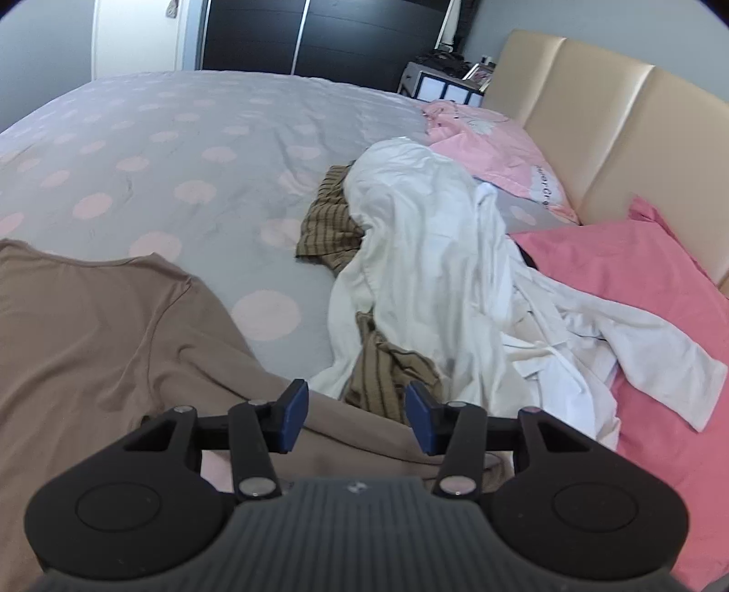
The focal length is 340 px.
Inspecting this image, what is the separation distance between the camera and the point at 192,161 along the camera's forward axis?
1.788ft

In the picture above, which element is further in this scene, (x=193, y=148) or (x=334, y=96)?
(x=334, y=96)

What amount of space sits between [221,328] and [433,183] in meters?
0.30

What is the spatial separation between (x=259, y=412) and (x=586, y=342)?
17.25 inches

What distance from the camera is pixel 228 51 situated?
5.815 ft

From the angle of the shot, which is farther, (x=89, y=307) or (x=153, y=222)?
(x=153, y=222)

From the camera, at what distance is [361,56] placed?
185.7 centimetres

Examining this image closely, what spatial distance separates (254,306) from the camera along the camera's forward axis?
356 millimetres

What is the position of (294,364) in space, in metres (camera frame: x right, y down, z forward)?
(-0.060, 0.055, 0.318)

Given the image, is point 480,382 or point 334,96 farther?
point 334,96

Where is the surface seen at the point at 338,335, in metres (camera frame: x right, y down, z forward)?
(-0.018, 0.027, 0.322)

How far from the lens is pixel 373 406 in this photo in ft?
0.77

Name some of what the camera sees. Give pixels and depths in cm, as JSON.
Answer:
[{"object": "white garment", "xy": [423, 254], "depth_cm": 32.8}, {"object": "tan shirt", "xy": [91, 328], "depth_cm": 27.3}, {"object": "beige padded headboard", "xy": [592, 114], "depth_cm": 69.4}]

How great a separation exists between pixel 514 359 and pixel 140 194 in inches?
22.27

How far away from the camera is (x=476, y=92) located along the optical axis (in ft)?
4.55

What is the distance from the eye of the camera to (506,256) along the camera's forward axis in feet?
1.19

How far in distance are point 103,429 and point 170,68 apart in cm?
264.9

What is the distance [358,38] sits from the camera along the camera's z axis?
5.791ft
